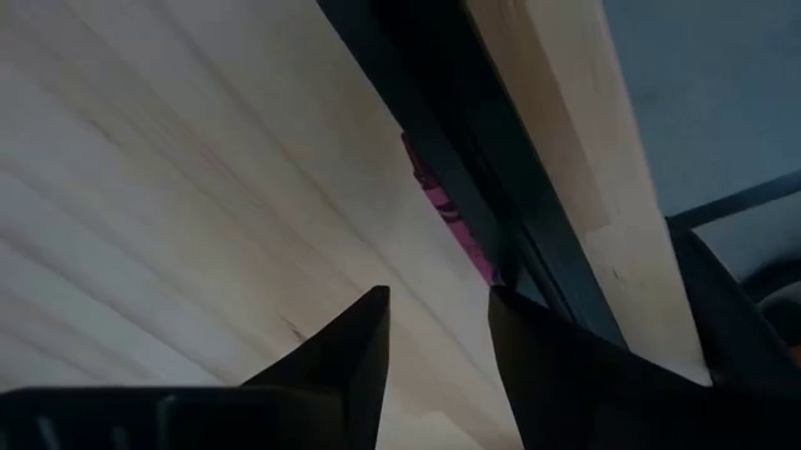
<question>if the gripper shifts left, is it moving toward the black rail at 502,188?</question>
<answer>no</answer>
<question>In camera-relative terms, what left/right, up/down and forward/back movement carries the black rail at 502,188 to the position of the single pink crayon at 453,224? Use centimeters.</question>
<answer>0.9 cm to the left; 0.8 cm down; 1.8 cm forward</answer>
